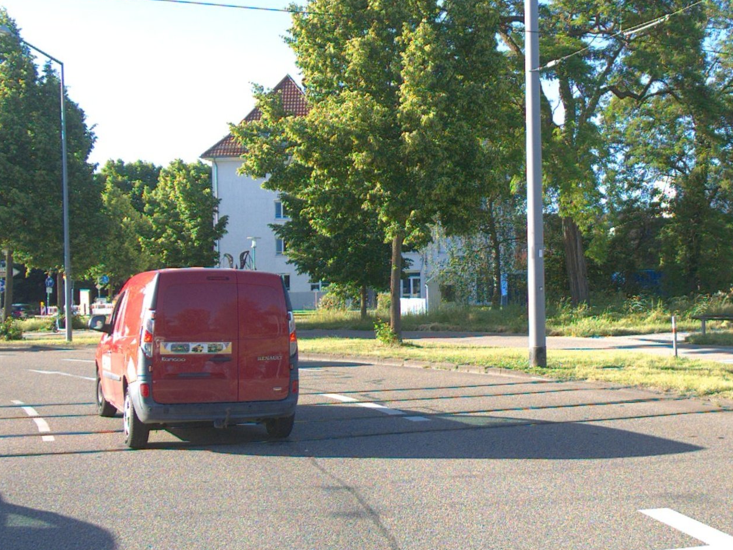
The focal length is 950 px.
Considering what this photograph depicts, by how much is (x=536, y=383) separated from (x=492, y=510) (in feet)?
31.0

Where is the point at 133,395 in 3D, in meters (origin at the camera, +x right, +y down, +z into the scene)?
(-2.33, 1.16, 9.69)

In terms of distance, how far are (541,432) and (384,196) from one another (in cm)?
1385

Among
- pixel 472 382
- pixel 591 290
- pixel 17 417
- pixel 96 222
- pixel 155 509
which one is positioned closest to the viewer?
pixel 155 509

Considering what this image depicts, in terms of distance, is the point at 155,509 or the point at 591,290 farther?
the point at 591,290

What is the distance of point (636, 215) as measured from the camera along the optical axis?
121 feet

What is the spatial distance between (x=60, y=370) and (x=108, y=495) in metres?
14.1

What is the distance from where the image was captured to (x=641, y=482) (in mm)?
7443

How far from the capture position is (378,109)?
73.8 feet

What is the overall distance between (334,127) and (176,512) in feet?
54.6

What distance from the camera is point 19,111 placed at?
36.6 metres

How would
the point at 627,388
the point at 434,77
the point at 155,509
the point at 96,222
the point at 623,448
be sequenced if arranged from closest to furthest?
1. the point at 155,509
2. the point at 623,448
3. the point at 627,388
4. the point at 434,77
5. the point at 96,222

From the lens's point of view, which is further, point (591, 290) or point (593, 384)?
point (591, 290)

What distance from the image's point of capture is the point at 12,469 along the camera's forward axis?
867cm

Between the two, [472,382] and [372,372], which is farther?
[372,372]

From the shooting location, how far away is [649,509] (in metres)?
6.52

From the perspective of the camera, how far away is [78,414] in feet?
41.6

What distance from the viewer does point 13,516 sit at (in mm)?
6744

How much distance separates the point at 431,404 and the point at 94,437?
474 centimetres

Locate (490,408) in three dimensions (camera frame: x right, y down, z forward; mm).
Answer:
(1675, 1722, 12743)

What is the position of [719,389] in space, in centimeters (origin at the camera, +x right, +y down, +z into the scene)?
(535, 166, 1403)

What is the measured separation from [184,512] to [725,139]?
108 ft

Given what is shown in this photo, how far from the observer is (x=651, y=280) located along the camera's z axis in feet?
142
